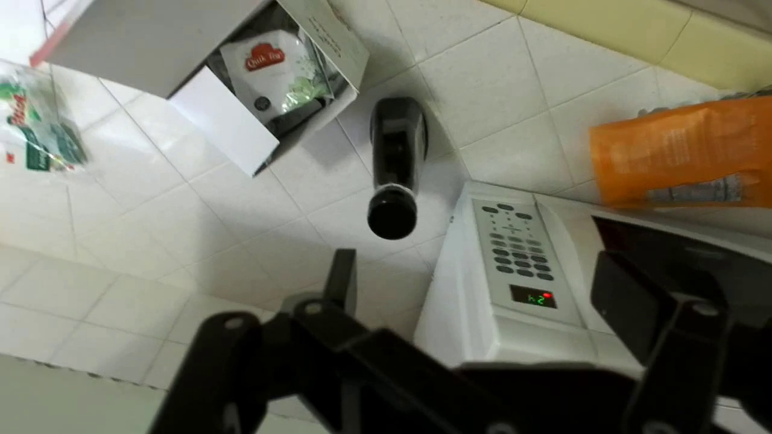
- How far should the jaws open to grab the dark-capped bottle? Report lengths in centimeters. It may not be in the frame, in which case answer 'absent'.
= 4.5
